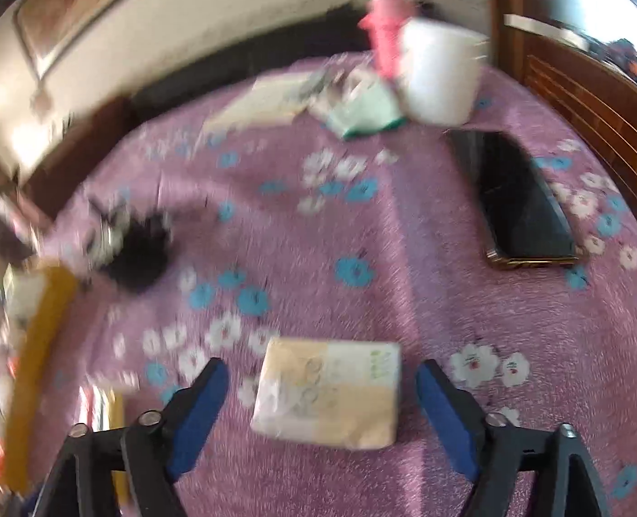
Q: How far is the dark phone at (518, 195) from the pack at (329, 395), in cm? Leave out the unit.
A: 19.4
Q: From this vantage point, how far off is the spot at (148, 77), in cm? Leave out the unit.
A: 118.8
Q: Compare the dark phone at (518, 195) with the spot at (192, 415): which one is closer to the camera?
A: spot at (192, 415)
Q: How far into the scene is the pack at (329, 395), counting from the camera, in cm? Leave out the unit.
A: 10.7
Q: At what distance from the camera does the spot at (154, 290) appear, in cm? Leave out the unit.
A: 20.6
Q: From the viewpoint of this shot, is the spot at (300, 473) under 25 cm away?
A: yes
